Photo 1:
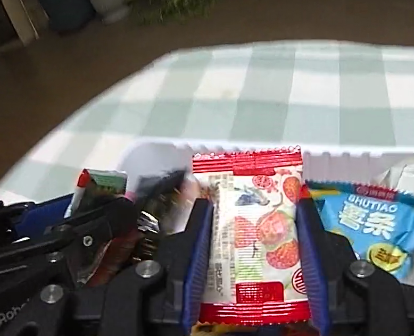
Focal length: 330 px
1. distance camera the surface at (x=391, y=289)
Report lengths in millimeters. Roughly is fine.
66 millimeters.
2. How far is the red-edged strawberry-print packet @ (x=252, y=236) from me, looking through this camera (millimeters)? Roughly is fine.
117 millimeters.
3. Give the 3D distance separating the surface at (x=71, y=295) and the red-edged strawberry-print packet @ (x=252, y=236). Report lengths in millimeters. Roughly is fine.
67 millimeters.
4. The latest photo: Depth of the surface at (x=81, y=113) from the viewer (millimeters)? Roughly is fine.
427 millimeters.
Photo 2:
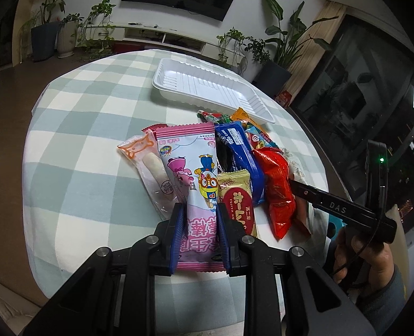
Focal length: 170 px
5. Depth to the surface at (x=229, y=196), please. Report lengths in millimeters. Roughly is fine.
153 millimeters.
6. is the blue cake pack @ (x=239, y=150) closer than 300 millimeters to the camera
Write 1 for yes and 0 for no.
1
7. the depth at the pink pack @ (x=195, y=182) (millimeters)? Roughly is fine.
116 millimeters.
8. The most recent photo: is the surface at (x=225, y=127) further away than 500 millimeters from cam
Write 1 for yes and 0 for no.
0
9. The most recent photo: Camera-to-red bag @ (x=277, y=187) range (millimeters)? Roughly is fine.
201 millimeters.
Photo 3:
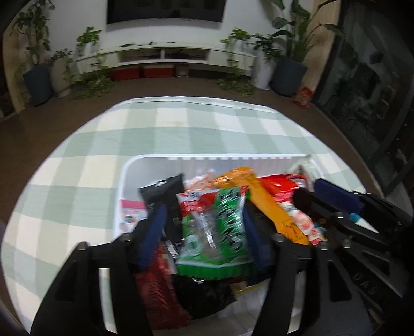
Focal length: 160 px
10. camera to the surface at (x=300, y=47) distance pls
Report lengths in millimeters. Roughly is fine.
1389 millimeters.
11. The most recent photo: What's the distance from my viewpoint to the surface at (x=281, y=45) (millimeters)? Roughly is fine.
1599 millimeters.
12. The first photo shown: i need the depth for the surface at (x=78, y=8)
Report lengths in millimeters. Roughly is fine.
2088 millimeters.
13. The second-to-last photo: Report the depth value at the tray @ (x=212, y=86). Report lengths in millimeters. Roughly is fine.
421 millimeters.
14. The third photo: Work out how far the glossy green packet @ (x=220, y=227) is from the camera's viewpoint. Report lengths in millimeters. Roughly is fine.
117 millimeters.
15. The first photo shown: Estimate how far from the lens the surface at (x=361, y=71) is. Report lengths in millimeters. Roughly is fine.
321 millimeters.
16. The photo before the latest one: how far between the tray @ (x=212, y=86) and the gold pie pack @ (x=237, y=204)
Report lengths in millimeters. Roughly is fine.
375 millimeters.
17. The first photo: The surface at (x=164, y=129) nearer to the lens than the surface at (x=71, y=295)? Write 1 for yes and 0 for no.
0
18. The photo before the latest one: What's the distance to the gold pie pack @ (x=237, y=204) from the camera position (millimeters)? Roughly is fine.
153 millimeters.
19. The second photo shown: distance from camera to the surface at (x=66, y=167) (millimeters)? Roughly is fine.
140 millimeters.
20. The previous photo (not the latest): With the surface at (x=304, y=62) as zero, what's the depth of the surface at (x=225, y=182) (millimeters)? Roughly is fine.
-1886 millimeters.
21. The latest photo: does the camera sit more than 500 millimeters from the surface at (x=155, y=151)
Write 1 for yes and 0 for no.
0
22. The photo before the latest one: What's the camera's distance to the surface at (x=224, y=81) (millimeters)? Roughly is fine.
447 millimeters.
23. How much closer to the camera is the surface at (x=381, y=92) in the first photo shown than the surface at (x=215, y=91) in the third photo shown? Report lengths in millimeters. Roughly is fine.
1286 millimeters.
